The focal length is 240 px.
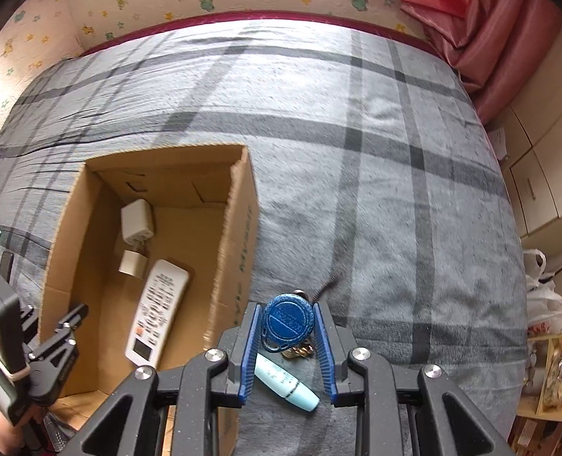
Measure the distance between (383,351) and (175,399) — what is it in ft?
0.807

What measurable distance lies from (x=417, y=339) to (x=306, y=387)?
0.146 meters

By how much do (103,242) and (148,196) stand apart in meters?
0.092

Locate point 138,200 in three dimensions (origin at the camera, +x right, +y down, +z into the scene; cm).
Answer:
(-19.5, -4.1, 28.8)

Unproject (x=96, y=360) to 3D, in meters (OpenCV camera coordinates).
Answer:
(-0.259, 0.176, 0.221)

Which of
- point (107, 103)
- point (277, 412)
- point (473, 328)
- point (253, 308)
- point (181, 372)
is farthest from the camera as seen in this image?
point (107, 103)

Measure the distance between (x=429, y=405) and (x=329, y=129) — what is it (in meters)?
0.393

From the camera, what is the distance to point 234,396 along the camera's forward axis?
61 millimetres

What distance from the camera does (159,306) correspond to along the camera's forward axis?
236mm

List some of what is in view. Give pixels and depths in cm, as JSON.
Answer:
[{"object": "round blue key fob", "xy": [288, 322], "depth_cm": 11.4}]

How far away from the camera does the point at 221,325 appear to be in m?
0.158

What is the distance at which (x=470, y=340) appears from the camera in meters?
0.223

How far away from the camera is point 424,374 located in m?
0.058

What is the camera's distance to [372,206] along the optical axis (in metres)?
0.314

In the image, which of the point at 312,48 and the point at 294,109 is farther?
the point at 312,48

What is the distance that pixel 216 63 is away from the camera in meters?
0.473

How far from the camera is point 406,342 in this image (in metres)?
0.234

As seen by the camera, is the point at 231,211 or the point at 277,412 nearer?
the point at 231,211
